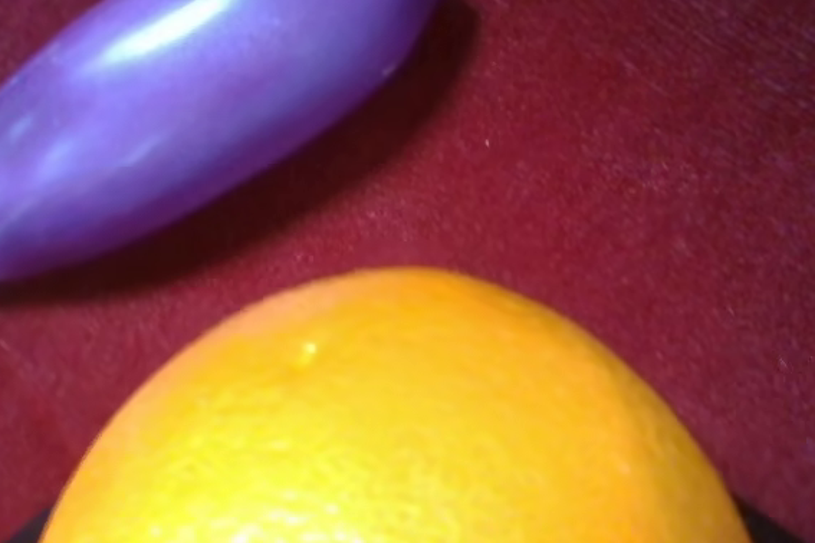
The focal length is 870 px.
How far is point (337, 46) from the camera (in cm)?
18.6
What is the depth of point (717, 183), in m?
0.212
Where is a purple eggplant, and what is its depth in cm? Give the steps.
Pixel: (170, 109)
Opposite edges: (94, 6), (210, 199)
Apparent size = √((210 - 94)² + (199 - 6)²) = 225 px
Physical size ≈ 4.8 cm
Depth = focal length × physical size / apparent size = 870 × 4.8 / 225 = 18.6 cm
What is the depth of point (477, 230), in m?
0.220
